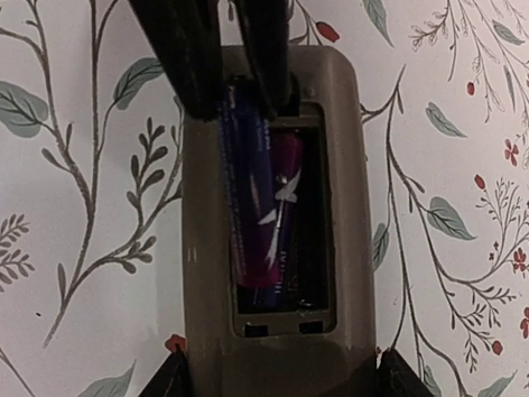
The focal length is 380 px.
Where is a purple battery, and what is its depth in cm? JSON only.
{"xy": [241, 125], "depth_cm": 7.1}
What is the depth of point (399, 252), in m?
0.143
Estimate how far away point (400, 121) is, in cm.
15.6
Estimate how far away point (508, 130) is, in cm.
18.3
